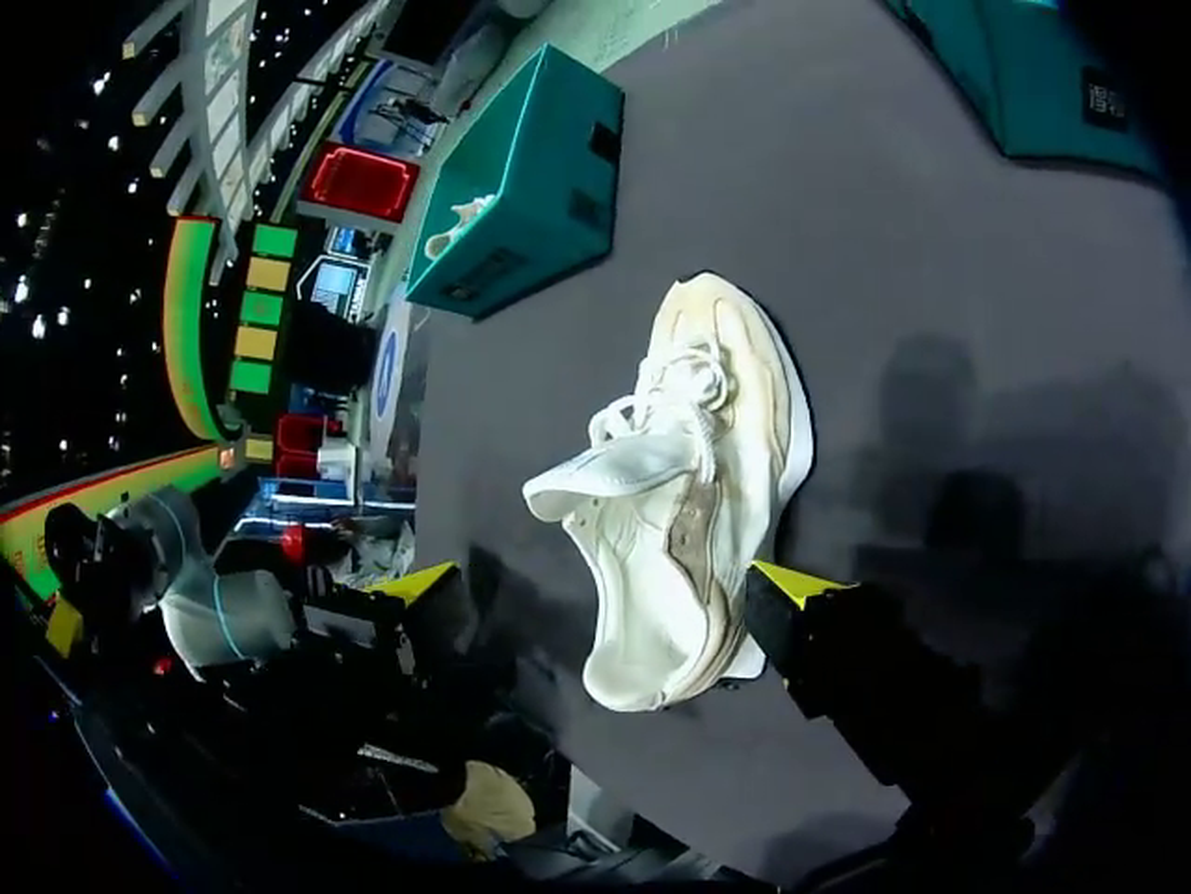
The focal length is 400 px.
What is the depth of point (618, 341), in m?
0.380
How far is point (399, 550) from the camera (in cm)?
173.9
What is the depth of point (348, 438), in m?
5.675
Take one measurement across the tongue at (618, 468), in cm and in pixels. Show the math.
Real size ≈ 8.2 cm
Edge pixels: (525, 500), (689, 445)
Size in the image = √((689 − 525)² + (500 − 445)²) = 173 px
